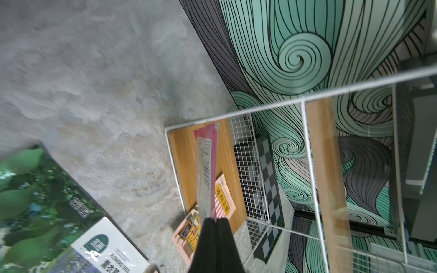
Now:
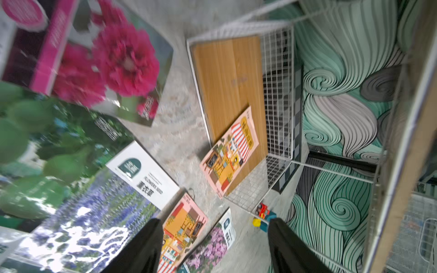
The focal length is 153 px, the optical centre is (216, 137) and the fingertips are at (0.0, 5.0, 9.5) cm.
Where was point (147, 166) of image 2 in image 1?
[116, 242]
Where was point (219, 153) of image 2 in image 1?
[194, 222]
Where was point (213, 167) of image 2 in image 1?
[186, 238]
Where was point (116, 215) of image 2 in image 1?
out of view
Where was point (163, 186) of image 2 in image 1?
[130, 263]
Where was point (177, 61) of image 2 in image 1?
[156, 143]
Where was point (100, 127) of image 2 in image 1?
[73, 207]
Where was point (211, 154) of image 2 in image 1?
[184, 224]
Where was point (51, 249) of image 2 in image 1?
out of view
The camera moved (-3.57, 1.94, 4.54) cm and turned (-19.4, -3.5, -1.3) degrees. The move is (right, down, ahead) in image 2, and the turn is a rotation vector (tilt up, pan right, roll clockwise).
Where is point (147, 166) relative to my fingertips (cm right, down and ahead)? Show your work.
In image 1: (116, 242)
Lens distortion: small, but non-square pixels can throw off triangulation
Depth ≈ 22.3 cm
Right of the camera ≈ -10.0 cm
Down from the camera ≈ 3.9 cm
Offset = (right, down, depth) - fingertips = (-10.0, 3.9, 22.3) - (0.0, 5.0, 9.5) = (-10.0, -1.1, 12.8) cm
Is that point where the fingertips would close? no
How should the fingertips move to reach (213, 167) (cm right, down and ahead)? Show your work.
In image 1: (186, 238)
Lens distortion: small
Without the rotation = (186, 238) rotated by (19.4, 3.5, 1.3) degrees = (198, 174)
Parallax in x = 198 - 213 = -15 px
Pixels from centre = 198 - 216 = -18 px
Depth = (focal length × move right - pixels from centre × move ahead) / parallax = (153 × (-3.57) - (-18) × 4.54) / (-15) = (-546.21 - (-81.72)) / (-15) = -464.49 / (-15) = 31.0 cm
Right of the camera ≈ -0.7 cm
Down from the camera ≈ 5.6 cm
Offset = (right, down, depth) - fingertips = (-0.7, 5.6, 31.0) - (0.0, 5.0, 9.5) = (-0.7, 0.6, 21.5) cm
Is that point where the fingertips would close? no
